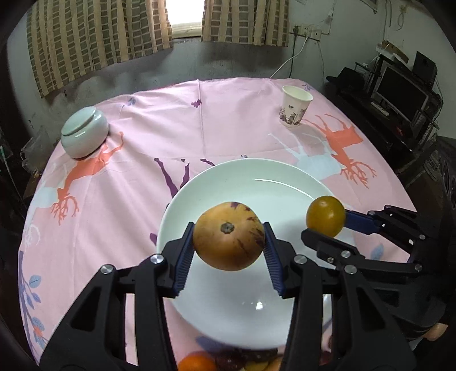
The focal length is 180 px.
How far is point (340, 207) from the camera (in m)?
0.13
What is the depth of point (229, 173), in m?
0.26
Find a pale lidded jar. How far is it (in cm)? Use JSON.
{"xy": [85, 135], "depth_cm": 28.6}
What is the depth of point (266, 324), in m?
0.15
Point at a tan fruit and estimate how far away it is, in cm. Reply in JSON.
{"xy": [228, 235], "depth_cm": 9.9}
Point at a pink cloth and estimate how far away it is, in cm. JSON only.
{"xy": [228, 120], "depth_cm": 38.6}
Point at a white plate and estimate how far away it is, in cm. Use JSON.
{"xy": [251, 177], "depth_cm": 26.7}
